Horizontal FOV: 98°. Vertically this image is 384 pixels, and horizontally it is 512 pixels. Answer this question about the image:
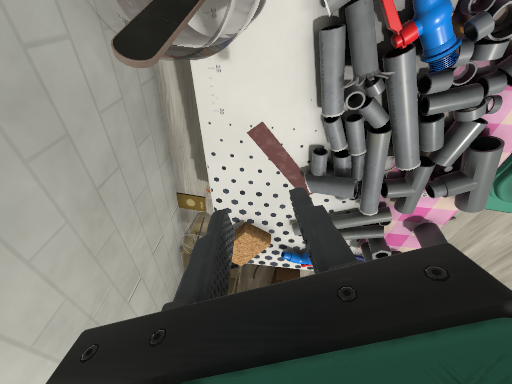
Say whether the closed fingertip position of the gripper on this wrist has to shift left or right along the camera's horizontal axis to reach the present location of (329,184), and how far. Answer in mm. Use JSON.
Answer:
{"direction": "right", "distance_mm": 97}

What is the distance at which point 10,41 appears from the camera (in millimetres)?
237

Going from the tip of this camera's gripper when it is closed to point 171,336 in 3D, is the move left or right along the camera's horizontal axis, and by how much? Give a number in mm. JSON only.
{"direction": "left", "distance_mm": 25}

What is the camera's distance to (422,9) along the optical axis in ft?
0.622

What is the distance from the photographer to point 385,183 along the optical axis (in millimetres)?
336

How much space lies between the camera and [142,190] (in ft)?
1.826

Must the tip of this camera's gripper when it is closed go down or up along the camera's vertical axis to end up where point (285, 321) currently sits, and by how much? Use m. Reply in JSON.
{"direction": "down", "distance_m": 0.017}

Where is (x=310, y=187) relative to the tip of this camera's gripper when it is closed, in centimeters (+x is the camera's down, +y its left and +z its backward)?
(-2.0, -7.5, -16.9)

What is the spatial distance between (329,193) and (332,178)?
21 mm

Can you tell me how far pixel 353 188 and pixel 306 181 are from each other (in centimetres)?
6.5

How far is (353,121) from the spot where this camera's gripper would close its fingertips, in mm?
183

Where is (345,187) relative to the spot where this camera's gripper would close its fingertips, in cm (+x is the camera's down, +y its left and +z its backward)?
(-1.9, -11.4, -14.0)

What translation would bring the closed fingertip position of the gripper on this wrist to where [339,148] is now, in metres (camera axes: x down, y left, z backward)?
(-0.069, -0.104, -0.135)

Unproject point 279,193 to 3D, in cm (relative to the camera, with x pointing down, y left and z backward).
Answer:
(0.3, -4.0, -37.7)

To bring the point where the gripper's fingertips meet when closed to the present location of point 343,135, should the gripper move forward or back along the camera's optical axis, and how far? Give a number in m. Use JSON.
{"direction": "forward", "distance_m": 0.126}

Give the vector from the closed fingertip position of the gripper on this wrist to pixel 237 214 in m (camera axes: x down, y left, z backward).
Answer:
(0.029, 0.039, -0.273)

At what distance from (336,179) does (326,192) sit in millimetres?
22

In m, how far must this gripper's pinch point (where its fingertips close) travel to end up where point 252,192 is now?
0.230

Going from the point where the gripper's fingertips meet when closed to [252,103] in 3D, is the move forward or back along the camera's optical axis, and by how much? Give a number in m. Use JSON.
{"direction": "forward", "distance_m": 0.127}

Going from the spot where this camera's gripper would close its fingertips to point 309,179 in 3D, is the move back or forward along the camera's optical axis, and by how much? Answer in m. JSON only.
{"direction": "forward", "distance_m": 0.170}
